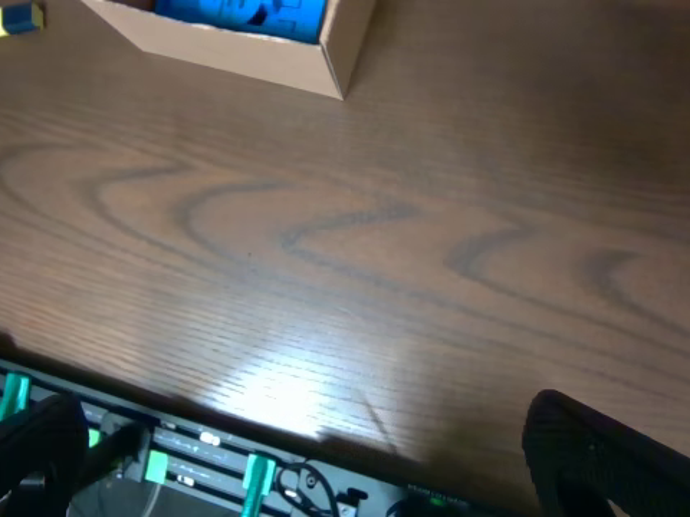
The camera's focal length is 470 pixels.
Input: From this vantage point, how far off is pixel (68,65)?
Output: From the lens, pixel (68,65) is about 409 mm away.
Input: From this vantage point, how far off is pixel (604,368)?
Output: From the lens, pixel (604,368) is about 356 mm away.
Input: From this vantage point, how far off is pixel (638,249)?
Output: From the lens, pixel (638,249) is about 355 mm away.
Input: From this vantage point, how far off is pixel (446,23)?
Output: From the lens, pixel (446,23) is about 373 mm away.
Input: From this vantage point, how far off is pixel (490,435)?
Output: From the lens, pixel (490,435) is about 363 mm away.
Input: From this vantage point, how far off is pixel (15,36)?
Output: From the lens, pixel (15,36) is about 416 mm away.
